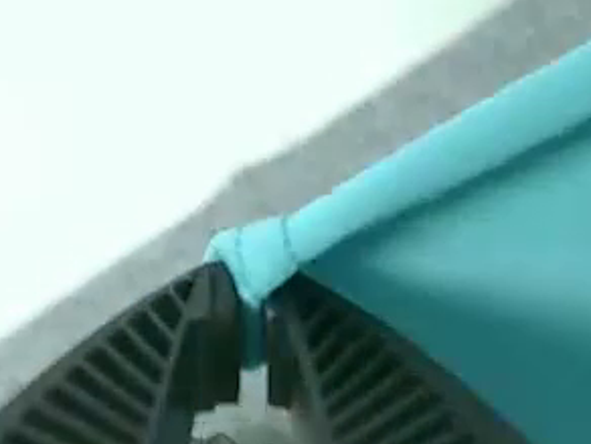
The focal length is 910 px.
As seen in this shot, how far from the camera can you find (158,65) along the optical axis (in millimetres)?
515

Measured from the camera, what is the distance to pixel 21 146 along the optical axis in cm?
53.3

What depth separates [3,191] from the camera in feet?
1.805

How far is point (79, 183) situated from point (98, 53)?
0.298 feet

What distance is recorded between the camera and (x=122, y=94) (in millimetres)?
522

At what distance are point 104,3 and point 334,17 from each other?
0.131m

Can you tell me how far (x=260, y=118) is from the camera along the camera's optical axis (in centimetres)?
55.1

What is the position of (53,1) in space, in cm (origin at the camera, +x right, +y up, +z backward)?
(-12.9, 11.8, -48.0)

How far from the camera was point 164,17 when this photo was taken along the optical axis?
0.498 meters

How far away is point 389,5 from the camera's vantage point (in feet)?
1.708

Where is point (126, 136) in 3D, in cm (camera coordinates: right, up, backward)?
(-10.1, 5.1, -54.2)

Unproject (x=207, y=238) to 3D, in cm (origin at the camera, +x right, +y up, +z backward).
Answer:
(-5.4, -1.0, -56.4)

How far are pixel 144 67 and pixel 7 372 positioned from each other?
0.731 feet

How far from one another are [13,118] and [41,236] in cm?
8.9

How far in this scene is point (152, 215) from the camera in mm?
583

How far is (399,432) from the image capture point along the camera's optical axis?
3.92 inches

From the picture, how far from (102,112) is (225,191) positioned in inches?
3.75
